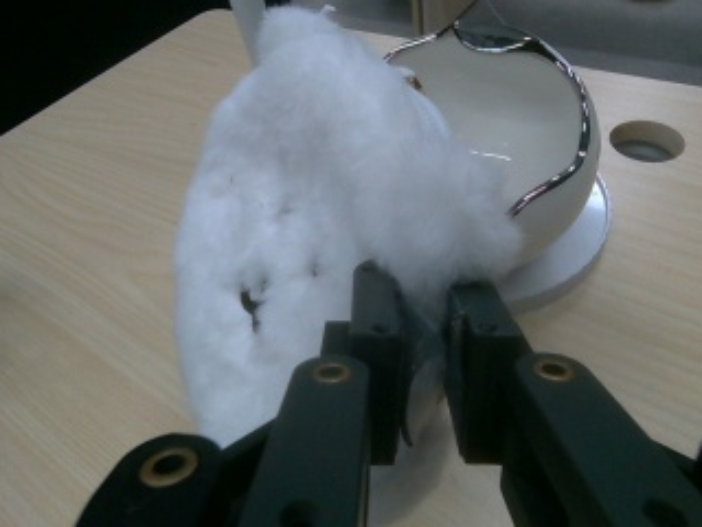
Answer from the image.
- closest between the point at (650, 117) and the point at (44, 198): the point at (650, 117)
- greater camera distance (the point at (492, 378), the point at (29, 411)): the point at (29, 411)
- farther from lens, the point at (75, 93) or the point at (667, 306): the point at (75, 93)
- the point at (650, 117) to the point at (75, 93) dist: 56.3 cm
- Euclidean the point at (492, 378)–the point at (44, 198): 44.6 cm
